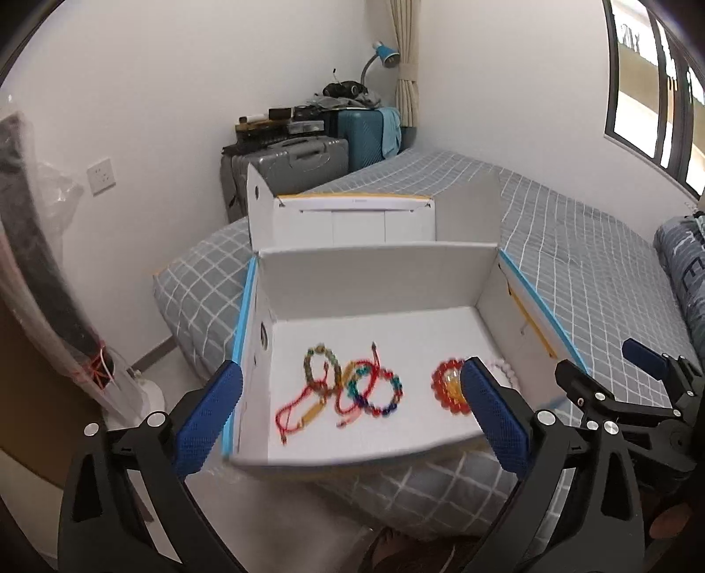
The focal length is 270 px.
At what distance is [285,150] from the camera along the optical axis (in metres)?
0.784

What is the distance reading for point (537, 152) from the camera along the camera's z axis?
924 mm

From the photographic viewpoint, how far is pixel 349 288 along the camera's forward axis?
1.187 ft

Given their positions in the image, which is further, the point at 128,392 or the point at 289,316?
the point at 128,392

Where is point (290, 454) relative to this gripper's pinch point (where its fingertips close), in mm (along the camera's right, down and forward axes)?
(-65, 141, 116)

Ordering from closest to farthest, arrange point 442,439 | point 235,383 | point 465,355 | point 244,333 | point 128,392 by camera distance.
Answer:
point 235,383 < point 244,333 < point 442,439 < point 465,355 < point 128,392

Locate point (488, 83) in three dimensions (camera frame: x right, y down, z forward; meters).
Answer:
(0.651, -0.978, 0.876)

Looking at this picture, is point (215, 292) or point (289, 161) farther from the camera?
point (289, 161)

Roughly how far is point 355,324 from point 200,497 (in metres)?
0.810

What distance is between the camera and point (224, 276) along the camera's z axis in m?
0.453

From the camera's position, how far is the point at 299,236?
20.87 inches

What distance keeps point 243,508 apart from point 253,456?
69.0cm

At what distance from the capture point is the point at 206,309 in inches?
15.84

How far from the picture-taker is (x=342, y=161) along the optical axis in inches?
38.91

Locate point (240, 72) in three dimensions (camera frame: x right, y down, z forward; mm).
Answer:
(-402, -791, 689)

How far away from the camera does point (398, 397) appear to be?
0.303m

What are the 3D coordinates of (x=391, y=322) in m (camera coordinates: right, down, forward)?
(0.059, 0.047, 0.393)

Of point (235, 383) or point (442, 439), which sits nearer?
point (235, 383)

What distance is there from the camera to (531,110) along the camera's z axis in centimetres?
83.1

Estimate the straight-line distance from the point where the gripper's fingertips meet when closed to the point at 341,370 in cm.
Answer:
20.9

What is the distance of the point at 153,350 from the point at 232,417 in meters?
1.033

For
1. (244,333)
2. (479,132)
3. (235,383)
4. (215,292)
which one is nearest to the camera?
(235,383)

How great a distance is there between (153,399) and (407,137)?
172.0 cm

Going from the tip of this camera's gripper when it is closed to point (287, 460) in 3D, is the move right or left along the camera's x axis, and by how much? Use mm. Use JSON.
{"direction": "left", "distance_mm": 67}

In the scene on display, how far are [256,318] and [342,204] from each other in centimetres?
33.2

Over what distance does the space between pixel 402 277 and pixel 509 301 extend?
15.7 centimetres

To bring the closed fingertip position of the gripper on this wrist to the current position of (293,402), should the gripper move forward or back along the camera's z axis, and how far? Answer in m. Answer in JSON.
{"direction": "forward", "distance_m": 0.159}
